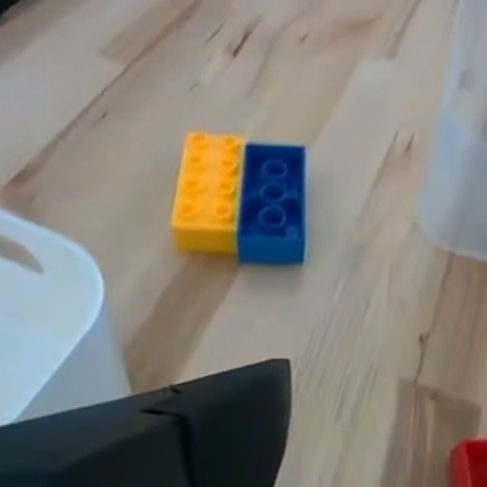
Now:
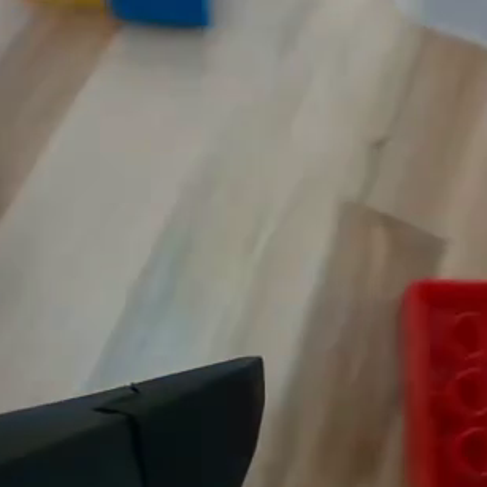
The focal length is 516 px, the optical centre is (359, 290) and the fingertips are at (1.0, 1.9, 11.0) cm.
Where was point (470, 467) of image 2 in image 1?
out of view
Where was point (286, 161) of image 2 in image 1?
[358, 353]
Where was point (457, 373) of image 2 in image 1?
out of view
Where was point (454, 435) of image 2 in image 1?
out of view
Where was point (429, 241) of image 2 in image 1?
[467, 409]
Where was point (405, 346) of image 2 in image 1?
out of view
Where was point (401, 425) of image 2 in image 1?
out of view
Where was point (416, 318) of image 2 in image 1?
[464, 468]
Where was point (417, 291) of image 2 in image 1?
[463, 447]
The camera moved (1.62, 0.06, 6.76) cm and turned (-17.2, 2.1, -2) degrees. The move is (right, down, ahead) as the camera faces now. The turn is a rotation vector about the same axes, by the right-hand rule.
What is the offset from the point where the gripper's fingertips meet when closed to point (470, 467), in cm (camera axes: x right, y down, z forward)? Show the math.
Same point in image 1: out of view, so can't triangulate
Depth by eye ≈ 14.3 cm
Right of the camera = (x - centre x) * depth / focal length = (470 - 359) * 14.3 / 516 = 3.1 cm
Down from the camera = (y - centre y) * depth / focal length = (467 - 290) * 14.3 / 516 = 4.9 cm
Offset = (right, down, depth) - fingertips = (3.1, 4.9, 14.3) - (1.0, 1.9, 11.0) = (2.1, 3.0, 3.3) cm
Between the fingers? no
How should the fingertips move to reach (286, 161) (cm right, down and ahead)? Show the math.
Same point in image 1: (358, 353)
Lens distortion: small
Without the rotation = (358, 353) rotated by (17.2, -2.1, 2) degrees = (339, 196)
Disparity in x = 339 - 286 = 53 px
Pixels from centre = 339 - 359 = -20 px
Depth = (focal length * move right - pixels from centre * move ahead) / disparity = (516 * 1.62 - (-20) * 6.76) / 53 = (835.92 - (-135.2)) / 53 = 971.12 / 53 = 18.3 cm
Right of the camera = (x - centre x) * depth / focal length = (286 - 359) * 18.3 / 516 = -2.6 cm
Down from the camera = (y - centre y) * depth / focal length = (161 - 290) * 18.3 / 516 = -4.6 cm
Offset = (right, down, depth) - fingertips = (-2.6, -4.6, 18.3) - (1.0, 1.9, 11.0) = (-3.6, -6.5, 7.3) cm
Between the fingers? no
